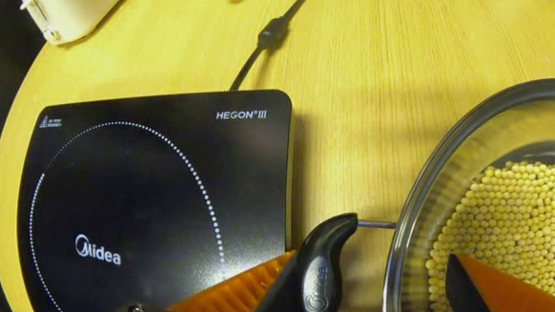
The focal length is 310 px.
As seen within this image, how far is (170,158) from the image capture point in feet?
0.626

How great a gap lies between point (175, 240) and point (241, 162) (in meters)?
0.067

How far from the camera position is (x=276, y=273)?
133mm

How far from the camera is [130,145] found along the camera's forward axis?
7.93 inches

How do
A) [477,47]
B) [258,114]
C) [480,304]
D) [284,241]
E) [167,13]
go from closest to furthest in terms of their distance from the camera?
[480,304] < [284,241] < [258,114] < [477,47] < [167,13]

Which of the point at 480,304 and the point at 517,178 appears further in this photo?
the point at 517,178

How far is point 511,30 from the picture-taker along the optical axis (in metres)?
0.226

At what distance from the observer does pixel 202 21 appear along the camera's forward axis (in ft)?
1.031

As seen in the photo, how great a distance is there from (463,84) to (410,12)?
0.114 m

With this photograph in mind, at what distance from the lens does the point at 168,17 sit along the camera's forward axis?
333 mm

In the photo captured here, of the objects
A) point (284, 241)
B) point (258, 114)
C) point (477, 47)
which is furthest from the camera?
point (477, 47)

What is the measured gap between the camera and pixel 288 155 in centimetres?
17.8

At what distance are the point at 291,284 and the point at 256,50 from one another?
0.207 m

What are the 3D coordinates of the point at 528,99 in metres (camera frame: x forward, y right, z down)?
(0.128, 0.141, -0.036)

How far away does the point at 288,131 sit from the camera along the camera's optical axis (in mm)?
183

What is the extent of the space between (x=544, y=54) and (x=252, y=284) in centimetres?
34.3

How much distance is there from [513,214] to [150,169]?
0.804 feet

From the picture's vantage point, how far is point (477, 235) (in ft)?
0.526

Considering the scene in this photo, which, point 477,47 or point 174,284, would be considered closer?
point 174,284

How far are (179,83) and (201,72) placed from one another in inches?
0.98

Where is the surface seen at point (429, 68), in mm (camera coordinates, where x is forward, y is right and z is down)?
(230, 129, -88)

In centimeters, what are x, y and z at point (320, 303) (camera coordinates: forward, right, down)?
(12.3, 1.4, 7.6)

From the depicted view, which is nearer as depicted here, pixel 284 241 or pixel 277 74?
pixel 284 241
